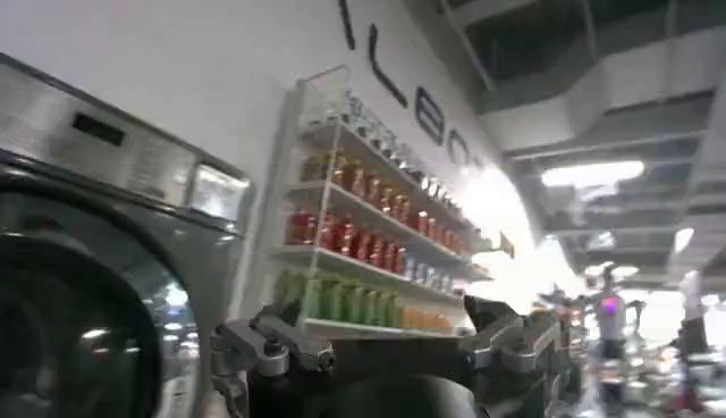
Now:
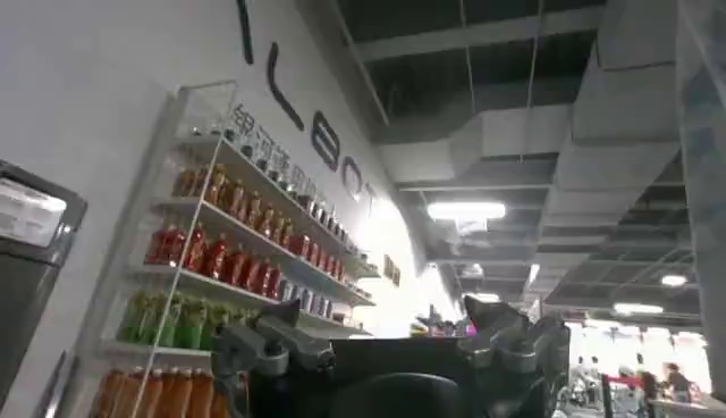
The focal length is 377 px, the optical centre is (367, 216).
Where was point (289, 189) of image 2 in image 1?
[402, 166]
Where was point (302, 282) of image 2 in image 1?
[422, 257]
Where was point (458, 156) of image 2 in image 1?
[577, 113]
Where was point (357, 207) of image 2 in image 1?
[467, 180]
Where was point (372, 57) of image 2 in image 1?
[471, 18]
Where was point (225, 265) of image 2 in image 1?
[352, 243]
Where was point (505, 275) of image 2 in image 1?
[643, 244]
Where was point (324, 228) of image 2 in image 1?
[439, 203]
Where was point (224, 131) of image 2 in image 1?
[340, 115]
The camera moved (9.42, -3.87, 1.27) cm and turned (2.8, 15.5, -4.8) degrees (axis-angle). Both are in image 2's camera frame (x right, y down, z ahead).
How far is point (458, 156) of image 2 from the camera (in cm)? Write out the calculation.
Match in image 1: (577, 113)
Lens distortion: small
Corrected for the turn = (577, 113) rotated by (-2.8, -15.5, 4.8) degrees = (463, 154)
Disparity in x = 463 - 458 = 5 px, too small to triangulate
Depth ≈ 546.8 cm
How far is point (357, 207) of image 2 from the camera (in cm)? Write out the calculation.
Match in image 1: (467, 180)
Lens distortion: small
Corrected for the turn = (467, 180) rotated by (-2.8, -15.5, 4.8) degrees = (364, 203)
Disparity in x = 364 - 357 = 7 px, too small to triangulate
Depth ≈ 472.2 cm
